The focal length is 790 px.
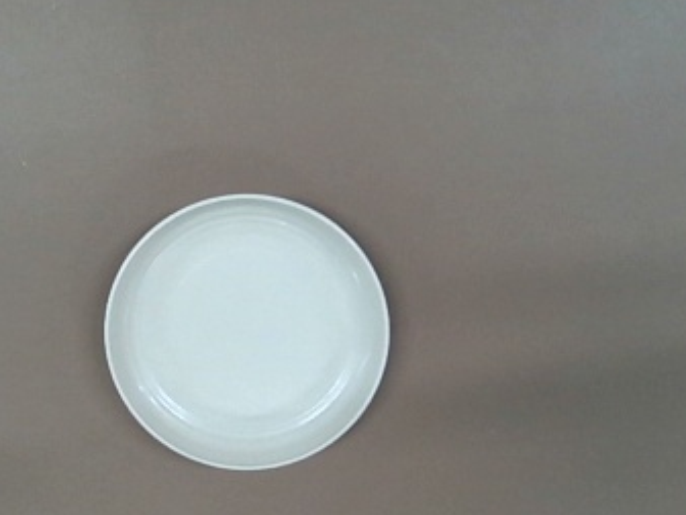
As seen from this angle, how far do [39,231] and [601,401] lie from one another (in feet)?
1.412

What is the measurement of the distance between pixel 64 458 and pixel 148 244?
7.18 inches

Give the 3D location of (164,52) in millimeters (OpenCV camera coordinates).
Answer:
(-121, -138, 536)

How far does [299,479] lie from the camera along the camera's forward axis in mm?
591

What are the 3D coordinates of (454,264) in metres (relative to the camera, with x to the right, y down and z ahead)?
(0.078, 0.006, 0.578)

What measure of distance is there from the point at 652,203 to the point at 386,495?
287mm

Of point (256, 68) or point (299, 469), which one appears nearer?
point (256, 68)

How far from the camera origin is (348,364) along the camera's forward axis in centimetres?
57.1

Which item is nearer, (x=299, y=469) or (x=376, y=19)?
(x=376, y=19)

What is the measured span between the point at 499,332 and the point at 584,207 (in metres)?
0.106

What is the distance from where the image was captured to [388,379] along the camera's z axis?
0.586 metres

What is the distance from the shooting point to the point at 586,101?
57.0 cm

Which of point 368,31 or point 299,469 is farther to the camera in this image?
point 299,469

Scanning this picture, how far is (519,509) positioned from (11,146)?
1.518 feet

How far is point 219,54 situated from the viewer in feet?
1.773

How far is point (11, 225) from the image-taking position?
542mm

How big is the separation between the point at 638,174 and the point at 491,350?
0.159 m

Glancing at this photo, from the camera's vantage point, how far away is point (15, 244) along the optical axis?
54.5 cm

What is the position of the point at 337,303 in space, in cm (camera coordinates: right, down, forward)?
(-0.5, 3.3, 56.7)

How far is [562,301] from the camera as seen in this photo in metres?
0.590

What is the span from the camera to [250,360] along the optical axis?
0.569 meters
